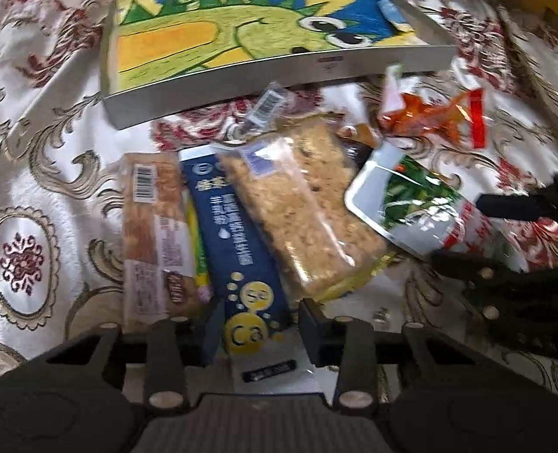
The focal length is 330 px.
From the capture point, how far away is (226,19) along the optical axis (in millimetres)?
324

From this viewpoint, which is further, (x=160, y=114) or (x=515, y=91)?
(x=515, y=91)

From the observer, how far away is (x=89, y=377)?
0.06 meters

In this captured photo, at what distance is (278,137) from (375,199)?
7.0 centimetres

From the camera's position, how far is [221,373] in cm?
15.2

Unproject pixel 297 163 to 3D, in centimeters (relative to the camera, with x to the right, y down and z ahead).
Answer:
(1.1, -3.7, 18.9)

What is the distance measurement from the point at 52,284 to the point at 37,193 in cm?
7.3

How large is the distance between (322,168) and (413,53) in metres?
0.18

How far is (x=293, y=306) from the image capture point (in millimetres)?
175

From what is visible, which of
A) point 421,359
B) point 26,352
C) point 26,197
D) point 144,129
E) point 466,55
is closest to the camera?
point 421,359

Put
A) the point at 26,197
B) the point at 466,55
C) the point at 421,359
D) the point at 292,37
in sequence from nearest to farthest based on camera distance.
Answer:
1. the point at 421,359
2. the point at 26,197
3. the point at 292,37
4. the point at 466,55

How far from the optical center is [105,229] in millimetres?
192

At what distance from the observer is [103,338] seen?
81mm

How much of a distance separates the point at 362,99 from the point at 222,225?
192 millimetres

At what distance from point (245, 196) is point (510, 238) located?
22.0 cm

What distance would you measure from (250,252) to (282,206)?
31mm

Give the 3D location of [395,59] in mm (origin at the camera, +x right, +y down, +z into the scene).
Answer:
(113, -159, 266)

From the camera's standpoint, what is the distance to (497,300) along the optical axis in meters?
0.14

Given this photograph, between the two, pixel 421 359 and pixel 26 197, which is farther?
pixel 26 197

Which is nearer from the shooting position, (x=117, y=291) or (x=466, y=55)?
(x=117, y=291)

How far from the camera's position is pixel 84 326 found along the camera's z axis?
5.86 inches

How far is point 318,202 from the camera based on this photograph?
0.19 m

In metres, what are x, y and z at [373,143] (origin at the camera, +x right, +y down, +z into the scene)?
(0.078, -0.067, 0.250)
